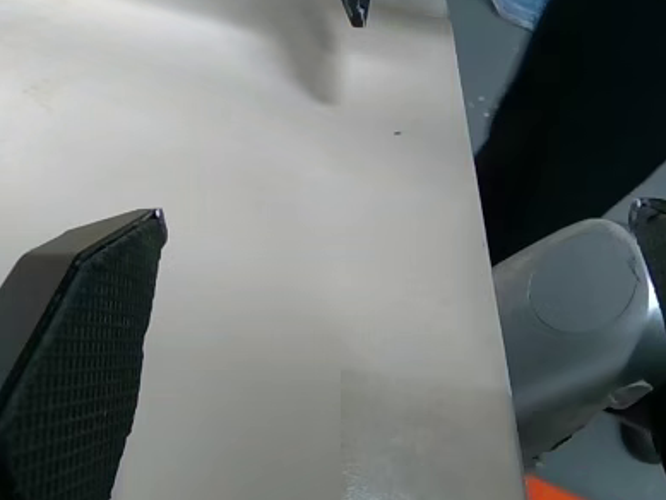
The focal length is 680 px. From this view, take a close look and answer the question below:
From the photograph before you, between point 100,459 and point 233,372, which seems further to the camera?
point 233,372

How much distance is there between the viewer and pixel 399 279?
139mm

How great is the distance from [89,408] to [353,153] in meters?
0.101

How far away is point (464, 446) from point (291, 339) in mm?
35

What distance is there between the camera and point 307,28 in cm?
19.6

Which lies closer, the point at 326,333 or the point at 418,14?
the point at 326,333

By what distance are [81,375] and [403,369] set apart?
67 millimetres

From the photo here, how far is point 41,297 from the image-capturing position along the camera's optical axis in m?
0.070

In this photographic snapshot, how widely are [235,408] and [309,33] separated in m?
0.121

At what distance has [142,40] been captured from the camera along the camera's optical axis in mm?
183

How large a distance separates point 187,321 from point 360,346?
1.26 inches

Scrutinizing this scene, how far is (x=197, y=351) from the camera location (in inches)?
4.76

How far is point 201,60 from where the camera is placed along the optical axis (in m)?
0.180

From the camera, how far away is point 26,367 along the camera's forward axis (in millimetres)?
64

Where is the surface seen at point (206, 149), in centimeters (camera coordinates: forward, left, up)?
(15.6, 2.9, 2.3)

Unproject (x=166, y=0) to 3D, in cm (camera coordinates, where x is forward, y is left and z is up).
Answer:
(19.7, 5.0, 7.5)

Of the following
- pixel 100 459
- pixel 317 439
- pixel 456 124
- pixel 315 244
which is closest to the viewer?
pixel 100 459

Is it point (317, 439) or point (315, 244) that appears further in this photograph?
point (315, 244)

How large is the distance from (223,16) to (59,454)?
6.11 inches

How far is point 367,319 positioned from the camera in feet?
0.432

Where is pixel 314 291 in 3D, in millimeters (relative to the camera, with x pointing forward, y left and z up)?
(134, 4, -8)

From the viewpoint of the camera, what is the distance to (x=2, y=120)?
0.508ft

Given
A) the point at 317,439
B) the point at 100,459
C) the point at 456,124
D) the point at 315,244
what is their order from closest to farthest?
the point at 100,459 < the point at 317,439 < the point at 315,244 < the point at 456,124
